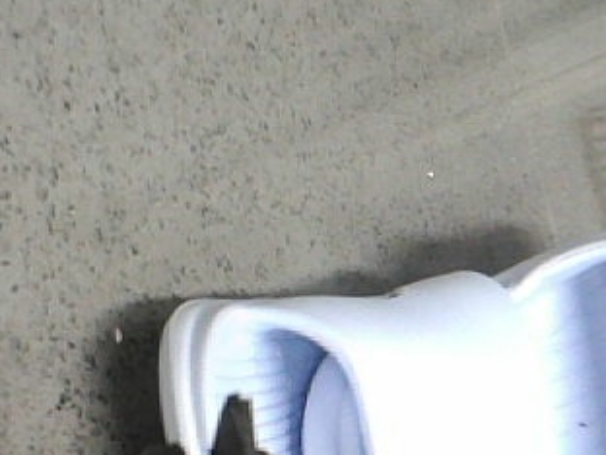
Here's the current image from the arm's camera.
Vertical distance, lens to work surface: 18 cm.
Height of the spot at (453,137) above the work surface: 0 cm.
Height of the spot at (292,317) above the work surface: 4 cm.
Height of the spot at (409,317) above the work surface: 5 cm.
